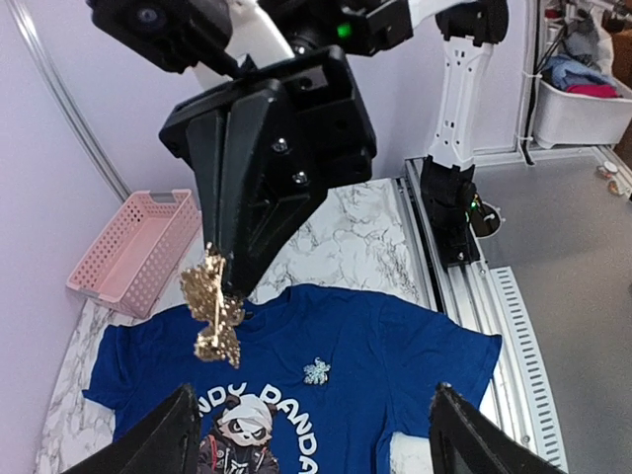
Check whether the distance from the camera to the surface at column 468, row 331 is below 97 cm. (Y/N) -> Y
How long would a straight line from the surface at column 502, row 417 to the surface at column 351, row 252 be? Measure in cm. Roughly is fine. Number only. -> 36
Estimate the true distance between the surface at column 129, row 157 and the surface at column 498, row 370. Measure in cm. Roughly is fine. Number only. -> 89
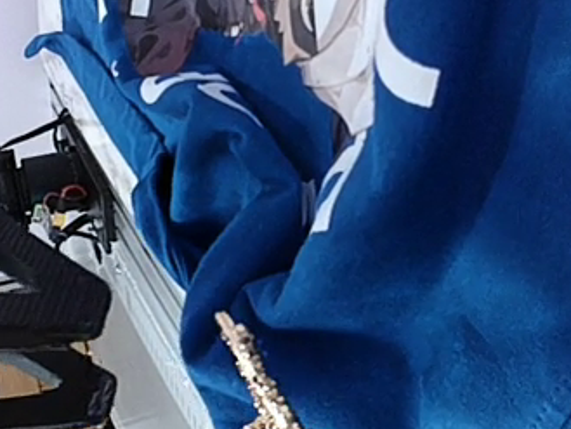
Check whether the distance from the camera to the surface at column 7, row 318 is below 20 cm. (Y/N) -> Y
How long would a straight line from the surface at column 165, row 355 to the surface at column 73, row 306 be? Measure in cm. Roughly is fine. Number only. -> 35
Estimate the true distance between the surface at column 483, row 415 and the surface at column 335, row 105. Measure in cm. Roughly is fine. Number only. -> 9
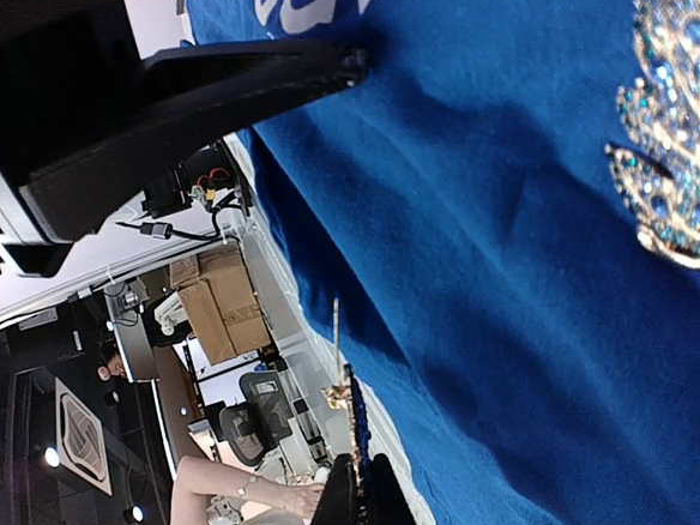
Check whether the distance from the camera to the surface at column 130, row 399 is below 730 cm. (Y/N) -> Y
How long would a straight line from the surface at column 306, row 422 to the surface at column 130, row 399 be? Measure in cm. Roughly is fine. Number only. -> 512
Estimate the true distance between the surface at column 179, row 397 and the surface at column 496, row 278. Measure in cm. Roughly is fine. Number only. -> 532
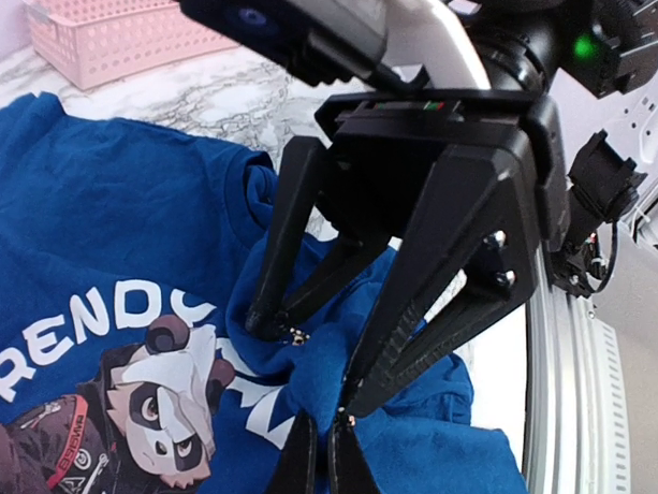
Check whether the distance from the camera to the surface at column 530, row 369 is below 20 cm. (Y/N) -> N
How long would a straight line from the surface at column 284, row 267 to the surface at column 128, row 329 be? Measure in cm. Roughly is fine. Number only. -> 12
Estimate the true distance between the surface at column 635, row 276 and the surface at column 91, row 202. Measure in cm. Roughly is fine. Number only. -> 70
